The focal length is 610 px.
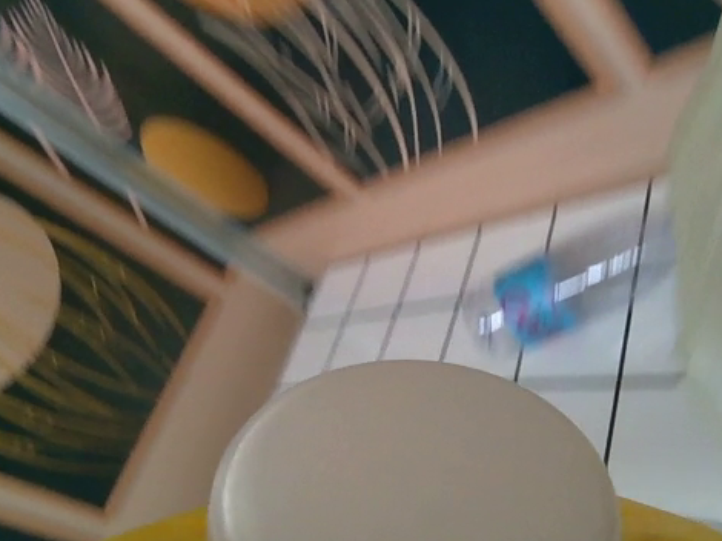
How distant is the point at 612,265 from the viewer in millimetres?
526

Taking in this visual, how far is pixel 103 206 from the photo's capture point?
819 millimetres

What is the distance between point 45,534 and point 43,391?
16.5 cm

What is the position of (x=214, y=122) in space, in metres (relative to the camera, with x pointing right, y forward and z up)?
(-0.168, 0.711, 0.169)

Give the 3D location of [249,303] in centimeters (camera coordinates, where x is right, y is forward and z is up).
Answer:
(-16.9, 93.3, -5.1)

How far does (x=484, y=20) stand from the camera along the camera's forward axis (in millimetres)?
479

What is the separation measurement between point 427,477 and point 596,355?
18.26 inches

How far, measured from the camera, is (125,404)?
792mm

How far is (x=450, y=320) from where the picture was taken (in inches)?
25.35

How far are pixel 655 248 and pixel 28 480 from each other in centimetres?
71.8

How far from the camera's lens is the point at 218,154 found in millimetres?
763

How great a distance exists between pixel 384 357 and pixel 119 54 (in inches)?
17.15

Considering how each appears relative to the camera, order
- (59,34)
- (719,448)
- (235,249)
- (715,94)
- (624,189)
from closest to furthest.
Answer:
(715,94) < (719,448) < (624,189) < (59,34) < (235,249)

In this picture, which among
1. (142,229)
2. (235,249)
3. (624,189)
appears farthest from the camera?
(235,249)

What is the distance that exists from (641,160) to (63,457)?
2.361 ft

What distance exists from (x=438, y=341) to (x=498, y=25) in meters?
0.314

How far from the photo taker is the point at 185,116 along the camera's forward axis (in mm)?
718

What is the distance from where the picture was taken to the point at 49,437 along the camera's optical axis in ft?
2.399

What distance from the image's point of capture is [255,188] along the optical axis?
80.1cm

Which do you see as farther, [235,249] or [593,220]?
[235,249]

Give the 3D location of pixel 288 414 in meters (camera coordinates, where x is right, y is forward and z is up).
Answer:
(-0.008, 0.069, -0.016)

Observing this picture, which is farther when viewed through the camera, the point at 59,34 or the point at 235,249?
the point at 235,249

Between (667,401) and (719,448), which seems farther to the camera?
(667,401)
